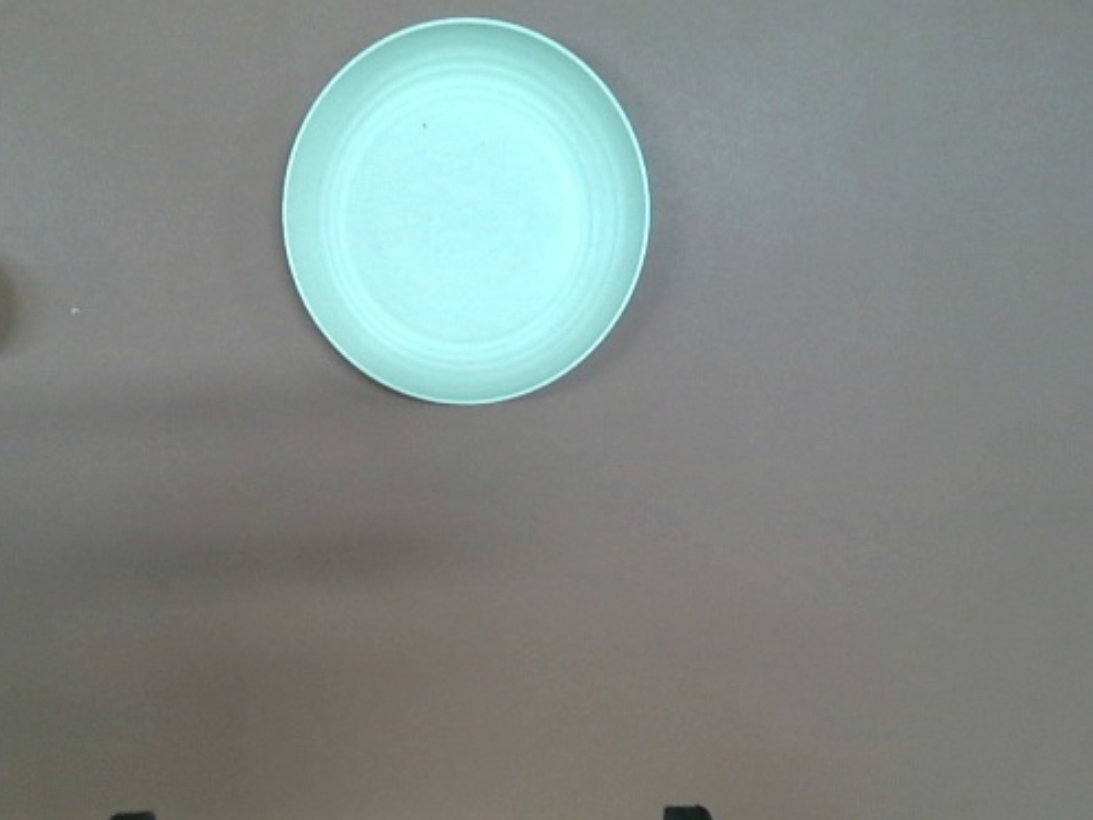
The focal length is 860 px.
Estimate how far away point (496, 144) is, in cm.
51.8
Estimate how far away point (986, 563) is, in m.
0.578
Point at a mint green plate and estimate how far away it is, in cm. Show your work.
Position in the image: (466, 199)
Edges: (283, 210), (648, 210)
Span in the image = 648 - 283 = 365 px
True span ≈ 22.3 cm
Depth = focal length × true span / span in the image = 860 × 22.3 / 365 = 52.5 cm
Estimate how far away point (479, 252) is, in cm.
53.6
